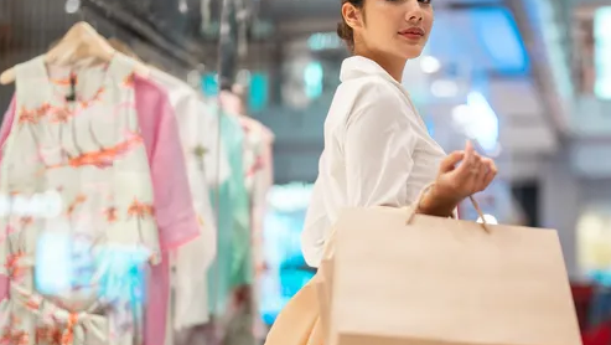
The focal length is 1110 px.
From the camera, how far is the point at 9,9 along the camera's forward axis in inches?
98.0

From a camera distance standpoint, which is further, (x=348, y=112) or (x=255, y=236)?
(x=255, y=236)

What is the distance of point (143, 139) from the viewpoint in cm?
276

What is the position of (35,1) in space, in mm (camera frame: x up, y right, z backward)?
(385, -611, -2496)

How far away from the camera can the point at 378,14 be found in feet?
6.04

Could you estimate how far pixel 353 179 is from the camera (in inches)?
65.6

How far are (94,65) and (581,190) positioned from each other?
12.5 m

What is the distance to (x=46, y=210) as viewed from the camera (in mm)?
2516

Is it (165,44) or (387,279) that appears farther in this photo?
(165,44)

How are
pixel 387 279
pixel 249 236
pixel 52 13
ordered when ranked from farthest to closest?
pixel 249 236, pixel 52 13, pixel 387 279

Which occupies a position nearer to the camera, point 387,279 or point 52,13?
point 387,279

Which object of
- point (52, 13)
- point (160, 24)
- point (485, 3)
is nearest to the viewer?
point (52, 13)

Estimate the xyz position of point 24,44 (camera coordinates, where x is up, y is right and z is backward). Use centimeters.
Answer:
(29, -64, -250)

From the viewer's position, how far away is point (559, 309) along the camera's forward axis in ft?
4.96

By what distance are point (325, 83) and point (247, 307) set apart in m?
1.02

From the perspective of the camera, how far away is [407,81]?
4.22 meters

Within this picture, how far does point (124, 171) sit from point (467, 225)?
4.25 ft

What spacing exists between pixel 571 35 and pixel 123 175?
6.40 m

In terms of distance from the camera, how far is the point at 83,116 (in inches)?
102

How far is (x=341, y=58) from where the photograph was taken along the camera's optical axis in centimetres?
405

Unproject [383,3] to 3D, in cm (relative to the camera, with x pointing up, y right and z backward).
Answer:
(28, 13, -184)

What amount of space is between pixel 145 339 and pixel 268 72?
6.25 ft

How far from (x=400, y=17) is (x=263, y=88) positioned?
2.63 metres
